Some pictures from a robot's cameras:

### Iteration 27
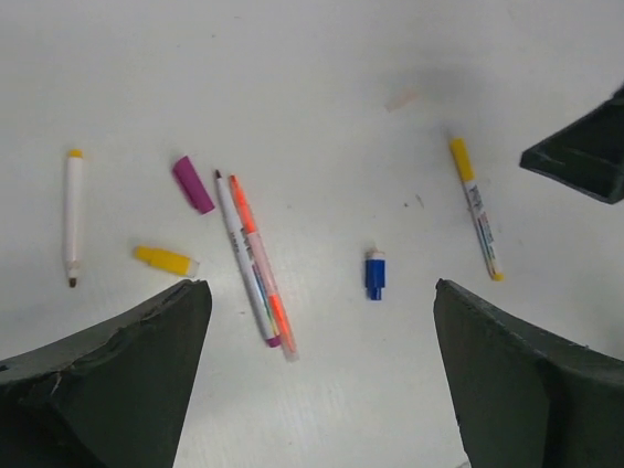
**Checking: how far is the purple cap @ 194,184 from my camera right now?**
305 millimetres

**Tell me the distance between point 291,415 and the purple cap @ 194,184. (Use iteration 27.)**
183 millimetres


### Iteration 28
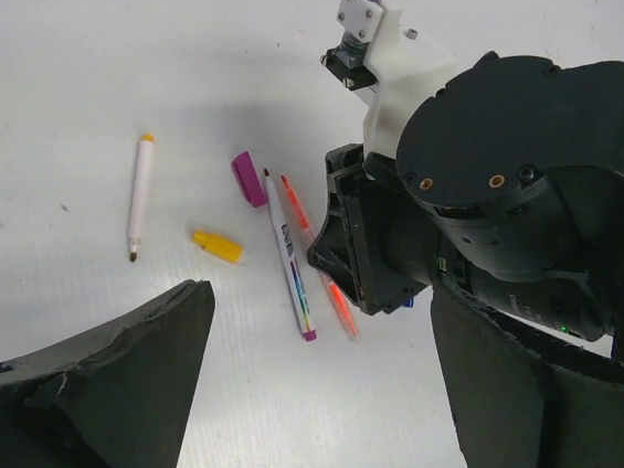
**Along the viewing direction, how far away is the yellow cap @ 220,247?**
304 millimetres

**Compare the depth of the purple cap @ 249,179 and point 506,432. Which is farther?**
the purple cap @ 249,179

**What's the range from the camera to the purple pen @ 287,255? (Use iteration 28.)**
332 millimetres

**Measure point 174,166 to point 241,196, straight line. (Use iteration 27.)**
52 millimetres

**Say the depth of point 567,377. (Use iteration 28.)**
67 millimetres

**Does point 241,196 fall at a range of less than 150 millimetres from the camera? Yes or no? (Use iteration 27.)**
no

